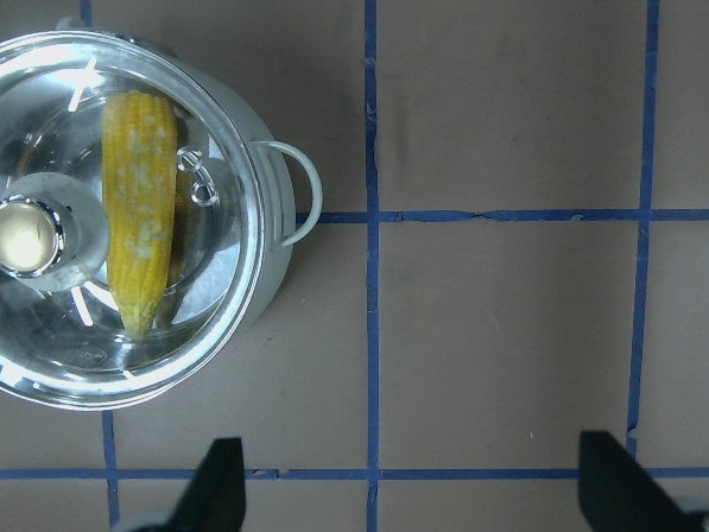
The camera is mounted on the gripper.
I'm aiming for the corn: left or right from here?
left
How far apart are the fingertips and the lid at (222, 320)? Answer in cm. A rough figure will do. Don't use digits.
twenty-three centimetres
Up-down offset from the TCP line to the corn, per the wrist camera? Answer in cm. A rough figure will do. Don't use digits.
five centimetres up
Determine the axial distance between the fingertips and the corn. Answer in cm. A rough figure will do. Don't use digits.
twenty-four centimetres
